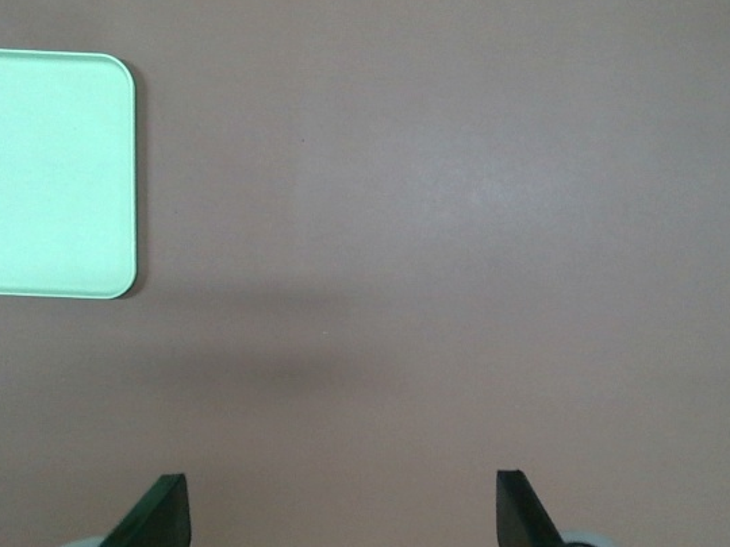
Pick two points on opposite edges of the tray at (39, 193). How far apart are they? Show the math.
Physical size ≈ 26.5 cm
Edge pixels: (39, 51), (39, 295)
Size in pixels = 295 - 51 = 244 px
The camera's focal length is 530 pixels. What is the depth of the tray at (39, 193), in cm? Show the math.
Distance from the camera = focal length · physical size / size in pixels = 530 · 26.5 / 244 = 57.6 cm
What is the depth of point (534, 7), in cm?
55.2
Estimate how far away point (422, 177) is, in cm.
57.4
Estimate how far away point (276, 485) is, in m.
0.614
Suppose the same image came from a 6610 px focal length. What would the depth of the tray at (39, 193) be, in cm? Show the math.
Distance from the camera = focal length · physical size / size in pixels = 6610 · 26.5 / 244 = 717.9 cm
